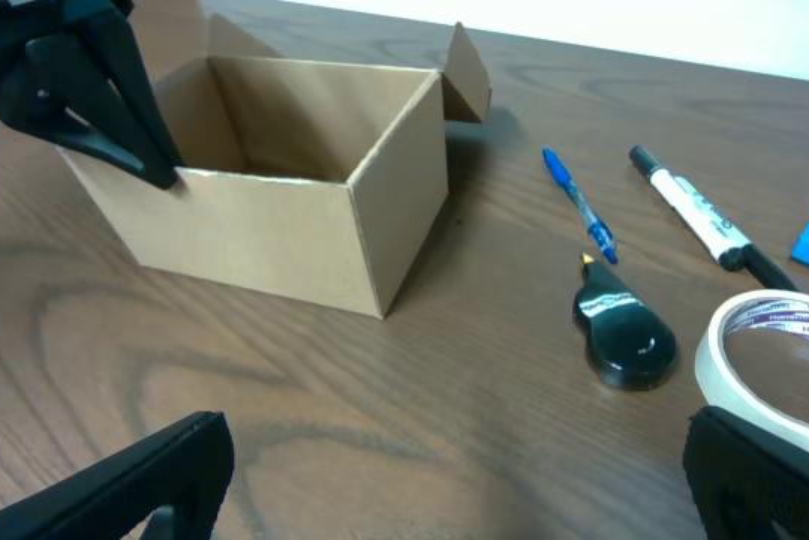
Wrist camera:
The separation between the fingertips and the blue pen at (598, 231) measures 264 millimeters.
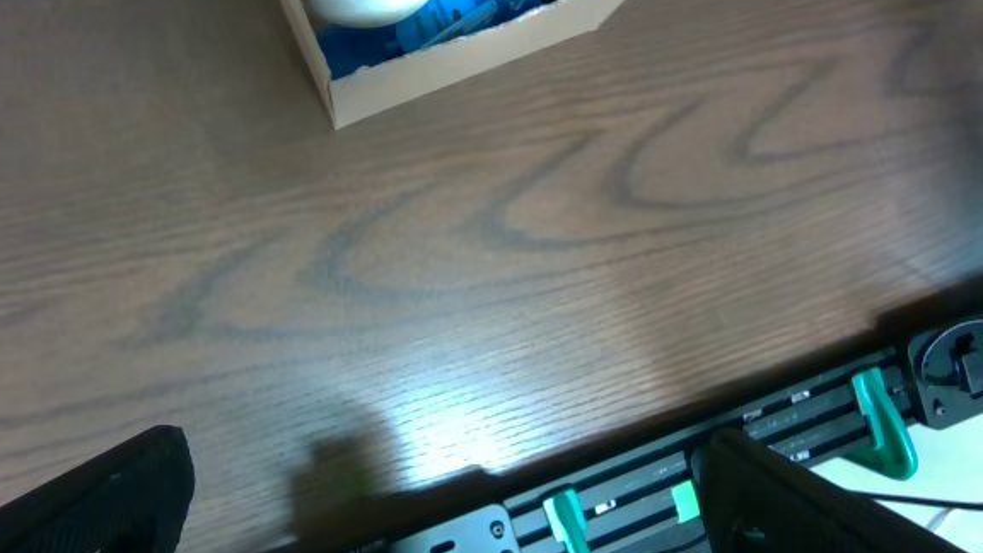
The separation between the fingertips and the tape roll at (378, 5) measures 286 millimeters.
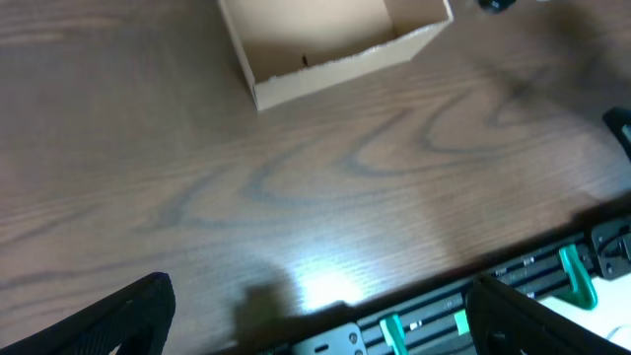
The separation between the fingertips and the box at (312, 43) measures 331 millimeters.
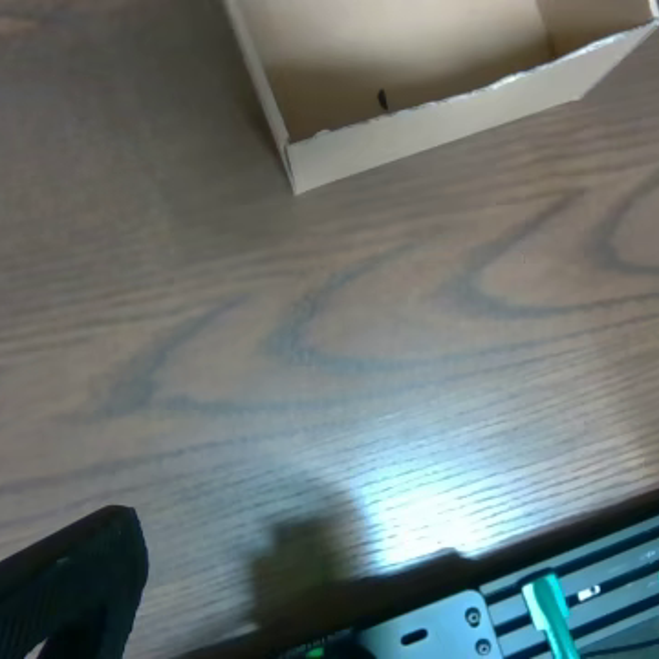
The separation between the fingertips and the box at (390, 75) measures 327 millimeters.
